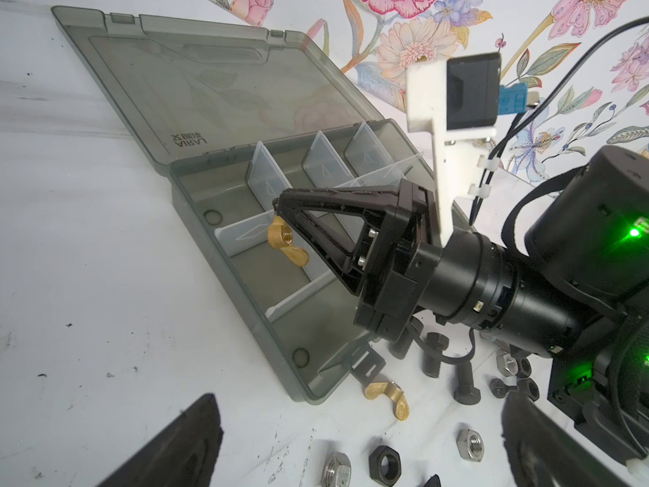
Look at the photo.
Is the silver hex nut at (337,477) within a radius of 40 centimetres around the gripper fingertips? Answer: yes
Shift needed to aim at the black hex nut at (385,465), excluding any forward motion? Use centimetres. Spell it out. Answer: right by two centimetres, down by eighteen centimetres
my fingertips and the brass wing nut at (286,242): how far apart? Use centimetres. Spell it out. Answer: fourteen centimetres
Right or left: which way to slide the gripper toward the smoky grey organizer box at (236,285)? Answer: left
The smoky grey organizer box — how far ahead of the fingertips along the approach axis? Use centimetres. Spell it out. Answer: eleven centimetres
